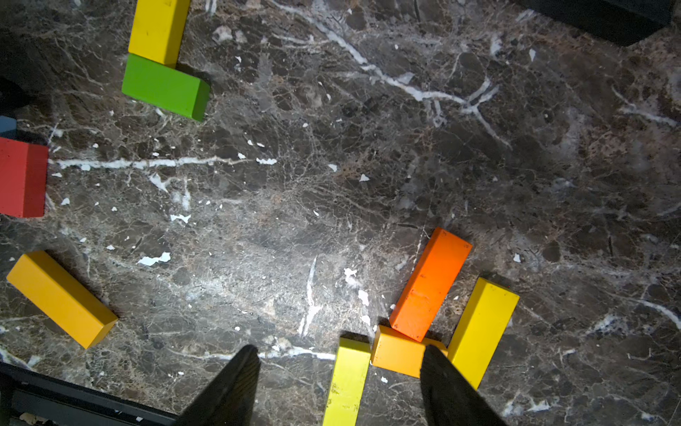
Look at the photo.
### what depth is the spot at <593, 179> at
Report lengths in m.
0.202 m.

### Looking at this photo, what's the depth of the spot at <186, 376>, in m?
0.229 m.

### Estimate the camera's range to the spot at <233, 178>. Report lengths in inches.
8.3 in.

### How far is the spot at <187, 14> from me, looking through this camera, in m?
0.198 m.

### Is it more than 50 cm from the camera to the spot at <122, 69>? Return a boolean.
False

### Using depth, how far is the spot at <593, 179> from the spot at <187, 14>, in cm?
36.4 cm.

